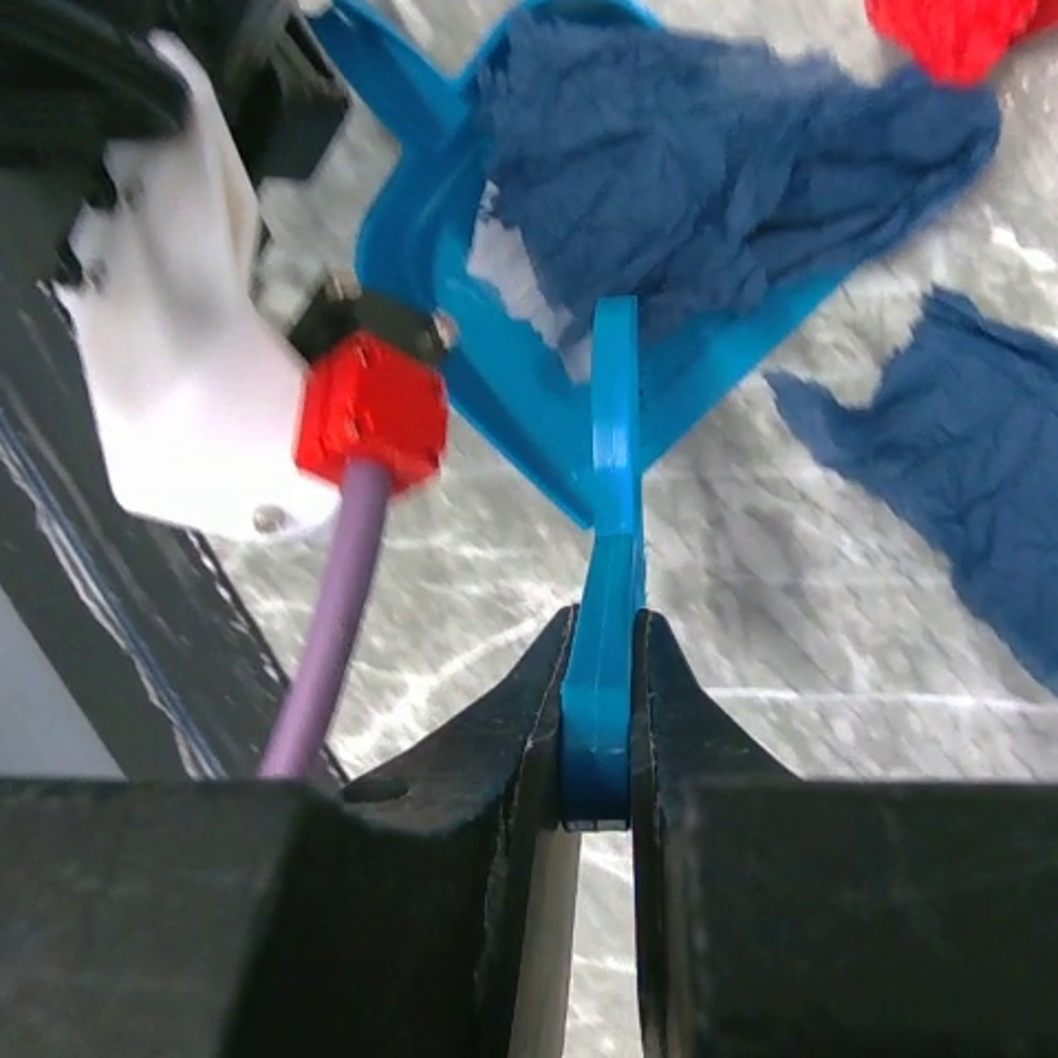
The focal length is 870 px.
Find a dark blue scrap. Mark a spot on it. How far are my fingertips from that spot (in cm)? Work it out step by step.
Where the fingertips would meet: pixel (611, 631), depth ≈ 14.9 cm
Dark blue scrap: pixel (677, 170), depth ≈ 21.6 cm
Forward = object depth - fingertip depth = 21.6 - 14.9 = 6.7 cm
Right of the fingertips ≈ 1.4 cm
Down from the fingertips ≈ -10.7 cm
Straight-line distance = sqrt(forward^2 + right^2 + down^2) = sqrt(6.7^2 + 1.4^2 + (-10.7)^2) = 12.7 cm
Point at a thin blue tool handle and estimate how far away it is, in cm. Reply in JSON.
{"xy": [613, 596], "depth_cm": 13.4}
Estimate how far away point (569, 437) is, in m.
0.277
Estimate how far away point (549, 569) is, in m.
0.301
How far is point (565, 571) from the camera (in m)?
0.299
